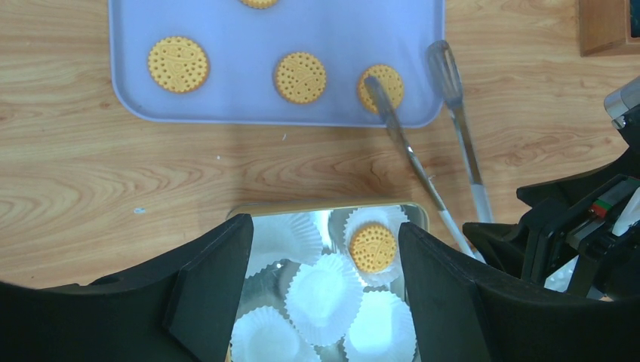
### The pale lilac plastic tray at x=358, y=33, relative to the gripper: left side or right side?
Right

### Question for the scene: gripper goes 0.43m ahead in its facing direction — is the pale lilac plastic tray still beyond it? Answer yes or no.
No

